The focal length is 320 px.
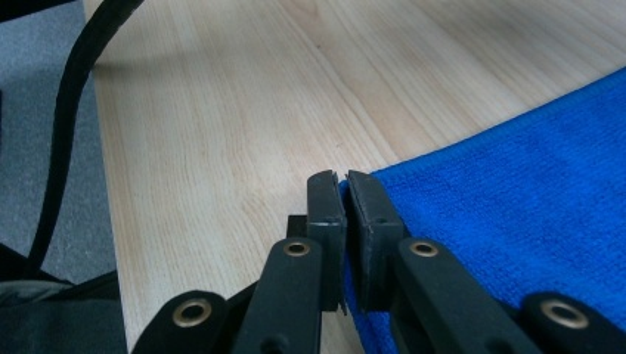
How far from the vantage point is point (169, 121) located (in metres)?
0.15

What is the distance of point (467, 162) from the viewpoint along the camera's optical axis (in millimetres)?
119

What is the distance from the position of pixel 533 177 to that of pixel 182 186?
135 mm

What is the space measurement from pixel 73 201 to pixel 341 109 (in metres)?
0.95

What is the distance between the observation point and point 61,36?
1.19 metres

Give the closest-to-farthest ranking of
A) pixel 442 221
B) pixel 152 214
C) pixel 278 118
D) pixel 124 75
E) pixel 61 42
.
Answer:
pixel 442 221 < pixel 152 214 < pixel 278 118 < pixel 124 75 < pixel 61 42

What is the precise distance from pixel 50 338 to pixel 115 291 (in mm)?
46

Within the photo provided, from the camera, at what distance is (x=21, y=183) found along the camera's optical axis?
88.1 cm

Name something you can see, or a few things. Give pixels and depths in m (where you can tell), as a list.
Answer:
- cloth (517, 199): 0.106 m
- black cable (67, 126)

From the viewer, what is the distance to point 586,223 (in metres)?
0.10

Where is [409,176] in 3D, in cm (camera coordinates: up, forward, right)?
(0.0, 11.7, 3.5)

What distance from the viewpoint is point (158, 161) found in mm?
143

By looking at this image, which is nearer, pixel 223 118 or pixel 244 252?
pixel 244 252

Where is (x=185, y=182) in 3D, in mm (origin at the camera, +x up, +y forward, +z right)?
(-2, 137, -55)

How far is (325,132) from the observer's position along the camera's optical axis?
0.15 meters

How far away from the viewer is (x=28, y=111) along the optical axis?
1.01 metres

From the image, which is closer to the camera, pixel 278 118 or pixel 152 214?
pixel 152 214

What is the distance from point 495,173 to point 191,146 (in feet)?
0.41
